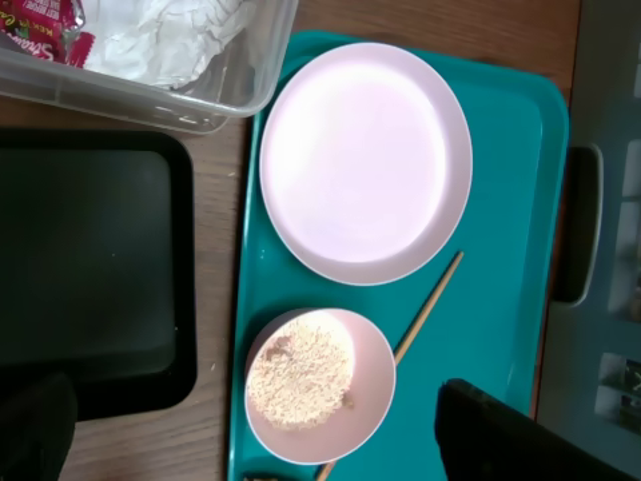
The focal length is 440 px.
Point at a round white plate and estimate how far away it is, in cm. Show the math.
Location: (367, 151)
Edge pixels: (366, 43), (366, 283)
Apparent size = 283 − 43 = 240 px
Real size ≈ 18.5 cm
Distance from the camera = focal length × real size ÷ apparent size = 440 × 18.5 ÷ 240 = 33.9 cm
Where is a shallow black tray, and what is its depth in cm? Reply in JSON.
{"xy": [11, 239], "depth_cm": 28.8}
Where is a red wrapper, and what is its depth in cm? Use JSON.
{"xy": [40, 22], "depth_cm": 23.5}
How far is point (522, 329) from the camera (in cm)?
42.3
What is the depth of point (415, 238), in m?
0.37
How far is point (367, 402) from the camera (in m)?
0.35
